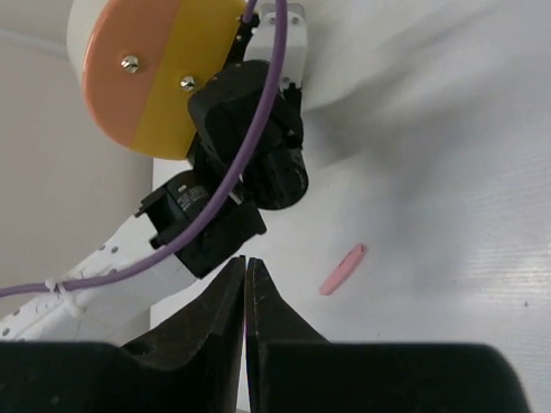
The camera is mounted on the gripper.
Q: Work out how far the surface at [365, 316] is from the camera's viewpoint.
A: Depth: 0.457 meters.
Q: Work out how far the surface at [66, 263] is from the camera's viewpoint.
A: Depth: 0.845 meters.
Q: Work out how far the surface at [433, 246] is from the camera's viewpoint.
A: Depth: 0.408 meters.
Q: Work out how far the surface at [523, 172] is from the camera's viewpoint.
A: Depth: 0.355 meters.
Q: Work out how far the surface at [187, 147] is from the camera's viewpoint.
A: Depth: 0.599 meters.
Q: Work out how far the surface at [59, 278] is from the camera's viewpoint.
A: Depth: 0.345 meters.
